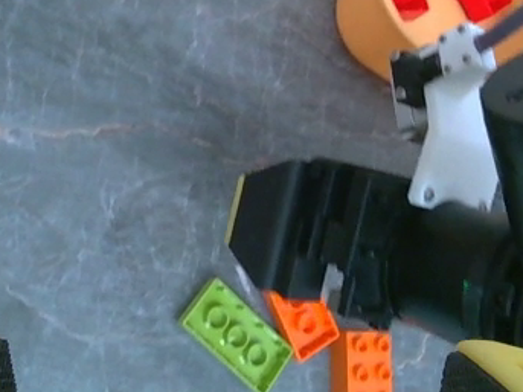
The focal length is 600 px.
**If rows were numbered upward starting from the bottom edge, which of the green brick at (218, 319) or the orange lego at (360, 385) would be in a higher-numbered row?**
The green brick.

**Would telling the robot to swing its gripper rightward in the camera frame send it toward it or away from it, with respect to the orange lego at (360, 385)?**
Toward it.

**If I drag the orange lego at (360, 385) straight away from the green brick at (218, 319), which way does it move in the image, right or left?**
Right.

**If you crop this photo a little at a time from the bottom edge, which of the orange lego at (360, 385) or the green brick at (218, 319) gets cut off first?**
The orange lego.

